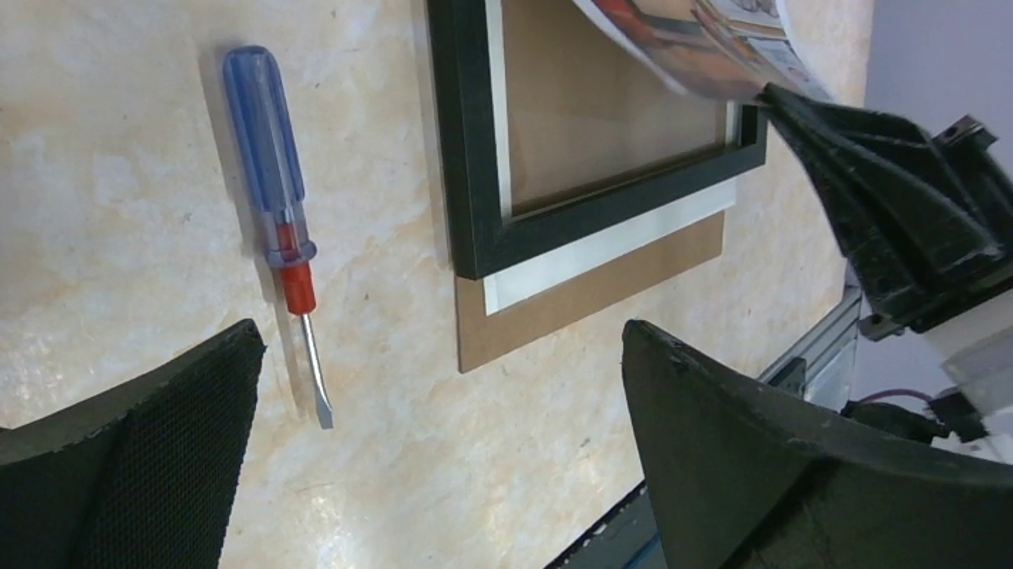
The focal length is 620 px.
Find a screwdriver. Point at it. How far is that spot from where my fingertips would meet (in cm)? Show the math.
Where the fingertips would meet: pixel (442, 337), depth ≈ 14.9 cm
Screwdriver: pixel (249, 66), depth ≈ 21.8 cm
Ahead = object depth - fingertip depth = 21.8 - 14.9 = 6.9 cm
Right of the fingertips ≈ -6.9 cm
Down from the fingertips ≈ -8.7 cm
Distance = sqrt(ahead^2 + right^2 + down^2) = sqrt(6.9^2 + (-6.9)^2 + (-8.7)^2) = 13.1 cm
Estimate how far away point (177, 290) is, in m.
0.230
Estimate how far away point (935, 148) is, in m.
0.294
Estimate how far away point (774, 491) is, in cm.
8.0
